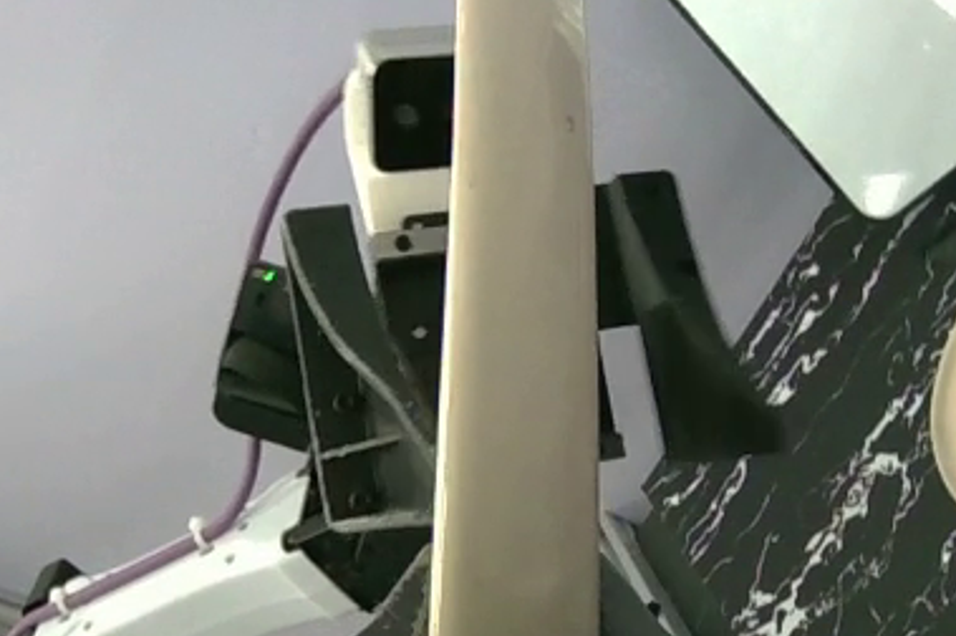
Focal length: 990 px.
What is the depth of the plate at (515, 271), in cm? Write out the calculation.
Real span ~ 1.4 cm
Edge pixels: (438, 471), (596, 475)
Apparent span = sqrt((596 - 438)**2 + (475 - 471)**2) = 158 px
Distance = focal length * real span / apparent span = 990 * 1.4 / 158 = 8.8 cm
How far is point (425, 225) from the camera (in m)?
0.34
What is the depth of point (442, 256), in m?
0.33
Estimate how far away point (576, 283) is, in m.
0.09
